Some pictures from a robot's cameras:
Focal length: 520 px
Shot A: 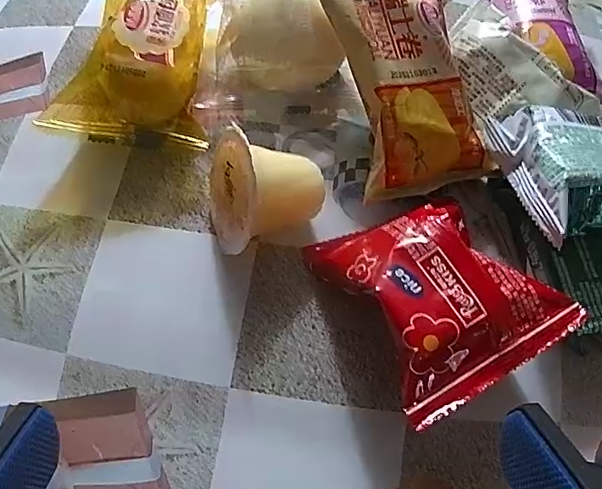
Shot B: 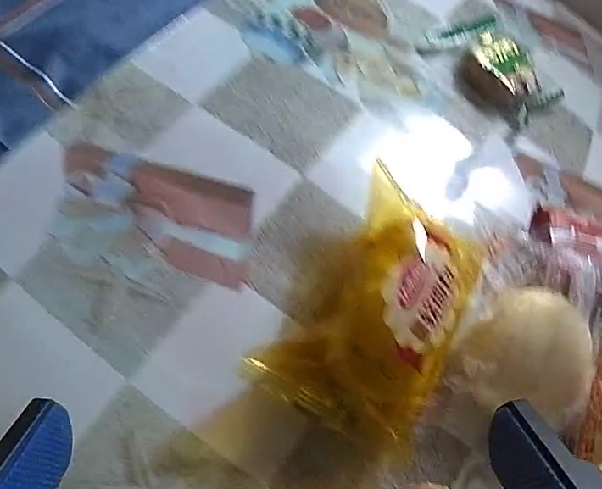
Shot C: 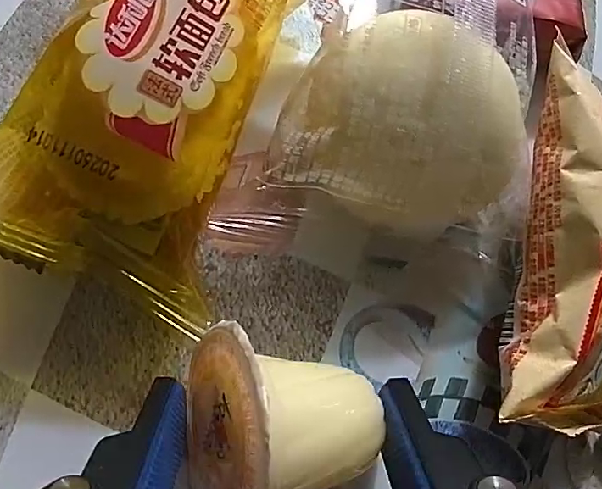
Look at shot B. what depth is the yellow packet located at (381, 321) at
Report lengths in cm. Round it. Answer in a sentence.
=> From the lens, the yellow packet located at (381, 321) is about 18 cm away.
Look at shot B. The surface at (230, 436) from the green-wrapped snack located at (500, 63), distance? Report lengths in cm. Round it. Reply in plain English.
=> Straight-line distance, the surface at (230, 436) to the green-wrapped snack located at (500, 63): 26 cm.
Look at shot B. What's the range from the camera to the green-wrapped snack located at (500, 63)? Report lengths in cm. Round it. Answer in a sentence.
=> The green-wrapped snack located at (500, 63) lies at roughly 29 cm from the camera.
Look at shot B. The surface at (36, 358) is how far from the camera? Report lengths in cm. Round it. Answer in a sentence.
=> The surface at (36, 358) is at a depth of 18 cm.
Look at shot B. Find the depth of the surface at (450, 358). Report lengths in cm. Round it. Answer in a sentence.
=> The distance from the camera to the surface at (450, 358) is 20 cm.
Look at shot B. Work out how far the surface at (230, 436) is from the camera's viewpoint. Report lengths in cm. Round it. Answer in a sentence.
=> The z-distance from the camera to the surface at (230, 436) is 19 cm.
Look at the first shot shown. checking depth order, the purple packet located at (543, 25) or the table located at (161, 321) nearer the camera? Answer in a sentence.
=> Weighing the purple packet located at (543, 25) against the table located at (161, 321) for camera distance, the nearer is the table.
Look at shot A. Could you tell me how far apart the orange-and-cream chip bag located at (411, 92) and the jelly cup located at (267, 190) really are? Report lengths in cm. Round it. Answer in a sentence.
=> The actual distance between the orange-and-cream chip bag located at (411, 92) and the jelly cup located at (267, 190) is close to 7 cm.
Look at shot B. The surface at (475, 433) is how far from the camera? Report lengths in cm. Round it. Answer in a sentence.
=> From the lens, the surface at (475, 433) is about 21 cm away.
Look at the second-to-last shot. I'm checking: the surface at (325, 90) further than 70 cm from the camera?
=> no
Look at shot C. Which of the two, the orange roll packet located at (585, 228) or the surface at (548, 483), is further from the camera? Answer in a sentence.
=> In terms of distance to the camera, between the orange roll packet located at (585, 228) and the surface at (548, 483) the larger belongs to the surface at (548, 483).
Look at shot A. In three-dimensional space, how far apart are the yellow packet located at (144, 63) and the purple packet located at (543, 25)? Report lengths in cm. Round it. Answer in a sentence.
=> The vector from the yellow packet located at (144, 63) to the purple packet located at (543, 25) has a length of 20 cm.
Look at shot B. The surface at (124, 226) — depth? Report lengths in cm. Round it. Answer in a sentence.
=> The distance from the camera to the surface at (124, 226) is 21 cm.
